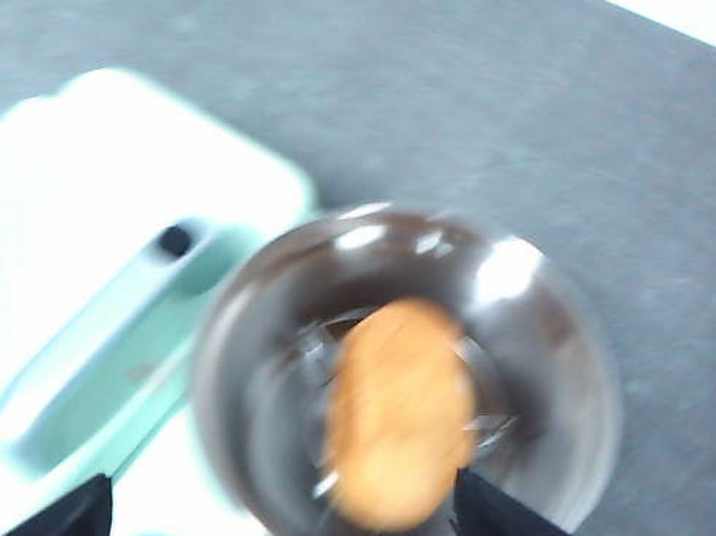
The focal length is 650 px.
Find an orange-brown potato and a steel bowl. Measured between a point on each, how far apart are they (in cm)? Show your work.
Orange-brown potato: pixel (403, 404), depth ≈ 24.3 cm
Steel bowl: pixel (540, 368), depth ≈ 26.4 cm
Offset across the image ≈ 6.0 cm
Depth offset = 26.4 - 24.3 = 2.1 cm
Total distance = √(offset across the image² + depth offset²) = √(6.0² + 2.1²) = 6.4 cm
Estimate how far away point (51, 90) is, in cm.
49.0
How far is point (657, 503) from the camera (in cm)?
35.6
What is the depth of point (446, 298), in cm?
28.3
